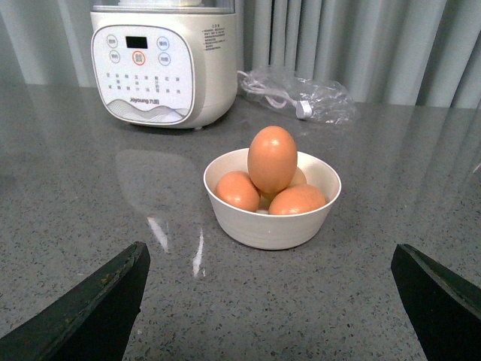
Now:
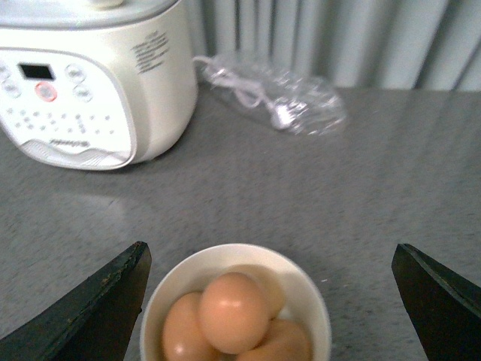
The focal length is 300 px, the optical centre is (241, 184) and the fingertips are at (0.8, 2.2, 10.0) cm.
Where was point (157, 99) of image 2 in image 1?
[212, 74]
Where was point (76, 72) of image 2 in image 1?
[164, 42]
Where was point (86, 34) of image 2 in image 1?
[175, 17]
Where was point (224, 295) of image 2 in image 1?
[266, 139]
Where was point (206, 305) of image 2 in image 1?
[251, 151]
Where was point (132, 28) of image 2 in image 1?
[204, 17]
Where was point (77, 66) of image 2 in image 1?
[165, 37]
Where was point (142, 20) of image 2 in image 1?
[211, 14]
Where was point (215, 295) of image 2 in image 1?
[259, 141]
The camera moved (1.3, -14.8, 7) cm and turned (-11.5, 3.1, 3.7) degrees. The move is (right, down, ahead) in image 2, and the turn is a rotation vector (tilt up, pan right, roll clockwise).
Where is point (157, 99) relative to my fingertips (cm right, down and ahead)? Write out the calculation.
Match in image 1: (212, 74)
Lens distortion: small
Corrected for the turn = (212, 74) rotated by (11.5, -3.1, -3.7) degrees = (182, 1)
Parallax in y = 1 - 99 = -98 px
Pixels from centre = 1 - 184 = -183 px
Depth = (focal length * move down - pixels from centre * move ahead) / parallax = (300 * (-14.8) - (-183) * 7) / (-98) = (-4440 - (-1281)) / (-98) = -3159 / (-98) = 32.2 cm
Right of the camera = (x - centre x) * depth / focal length = (157 - 241) * 32.2 / 300 = -9.0 cm
Down from the camera = (y - centre y) * depth / focal length = (99 - 184) * 32.2 / 300 = -9.1 cm
Offset = (right, down, depth) - fingertips = (-9.0, -9.1, 32.2) - (0.8, 2.2, 10.0) = (-9.8, -11.3, 22.2) cm
If I closed now, would that point be between the fingertips? no
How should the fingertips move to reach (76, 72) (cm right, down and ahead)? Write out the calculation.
Match in image 1: (164, 42)
Lens distortion: small
Corrected for the turn = (164, 42) rotated by (11.5, -3.1, -3.7) degrees = (123, -37)
Parallax in y = -37 - 72 = -109 px
Pixels from centre = -37 - 184 = -221 px
Depth = (focal length * move down - pixels from centre * move ahead) / parallax = (300 * (-14.8) - (-221) * 7) / (-109) = (-4440 - (-1547)) / (-109) = -2893 / (-109) = 26.5 cm
Right of the camera: about -14.7 cm
Down from the camera: about -10.0 cm
Offset = (right, down, depth) - fingertips = (-14.7, -10.0, 26.5) - (0.8, 2.2, 10.0) = (-15.5, -12.2, 16.5) cm
If I closed now, would that point be between the fingertips? no
